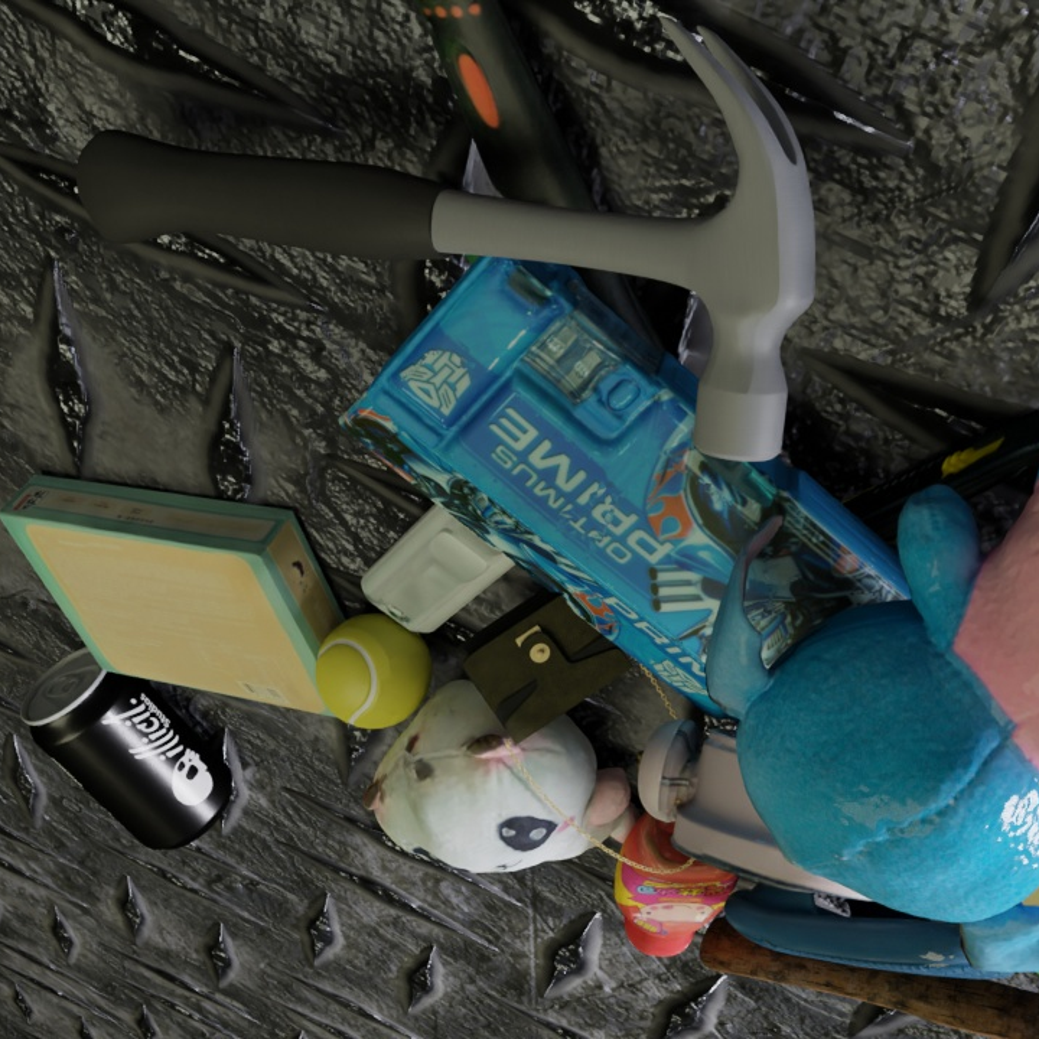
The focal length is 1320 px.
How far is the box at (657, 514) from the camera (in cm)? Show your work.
Endpoints: (426, 316), (802, 637)
Actual size ≈ 20.6 cm
Size in the image = √((802 − 426)² + (637 − 316)²) = 494 px
Distance = focal length × actual size / size in the image = 1320 × 20.6 / 494 = 55.0 cm
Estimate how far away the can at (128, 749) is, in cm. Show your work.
Endpoints: (50, 668), (216, 823)
Actual size ≈ 16.2 cm
Size in the image = √((216 − 50)² + (823 − 668)²) = 227 px
Distance = focal length × actual size / size in the image = 1320 × 16.2 / 227 = 94.2 cm
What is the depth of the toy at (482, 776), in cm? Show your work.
Endpoints: (372, 814), (631, 816)
Actual size ≈ 15.1 cm
Size in the image = √((631 − 372)² + (816 − 814)²) = 259 px
Distance = focal length × actual size / size in the image = 1320 × 15.1 / 259 = 77.0 cm
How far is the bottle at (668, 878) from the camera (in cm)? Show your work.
Endpoints: (624, 838), (722, 912)
Actual size ≈ 7.5 cm
Size in the image = √((722 − 624)² + (912 − 838)²) = 123 px
Distance = focal length × actual size / size in the image = 1320 × 7.5 / 123 = 80.5 cm
